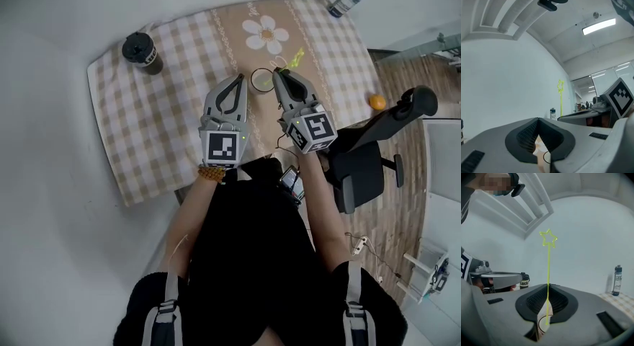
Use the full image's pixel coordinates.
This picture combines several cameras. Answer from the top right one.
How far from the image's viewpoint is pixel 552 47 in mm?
2353

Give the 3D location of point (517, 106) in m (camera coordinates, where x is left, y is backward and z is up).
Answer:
(0.259, -0.448, -0.174)

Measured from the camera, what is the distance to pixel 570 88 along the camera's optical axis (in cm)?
235.2

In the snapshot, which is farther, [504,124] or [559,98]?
[559,98]

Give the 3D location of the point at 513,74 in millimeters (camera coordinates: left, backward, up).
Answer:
(327, -492, 122)

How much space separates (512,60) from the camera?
1.697ft

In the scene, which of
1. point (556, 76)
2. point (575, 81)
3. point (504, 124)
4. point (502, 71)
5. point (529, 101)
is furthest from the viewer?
point (575, 81)

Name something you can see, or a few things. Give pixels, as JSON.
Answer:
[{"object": "star stick", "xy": [560, 94]}]

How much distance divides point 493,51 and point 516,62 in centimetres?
26.0

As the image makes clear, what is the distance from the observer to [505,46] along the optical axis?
0.471 metres

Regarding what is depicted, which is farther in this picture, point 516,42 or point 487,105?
point 516,42

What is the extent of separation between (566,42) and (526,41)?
6.883ft

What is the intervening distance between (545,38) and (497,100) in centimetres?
236.7

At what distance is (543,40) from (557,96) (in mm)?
2043

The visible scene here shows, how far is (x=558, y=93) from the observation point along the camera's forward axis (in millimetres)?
1210

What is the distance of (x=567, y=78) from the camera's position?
2.441m

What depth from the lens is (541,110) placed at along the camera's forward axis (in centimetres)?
68.4

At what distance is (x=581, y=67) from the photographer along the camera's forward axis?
8.949 ft
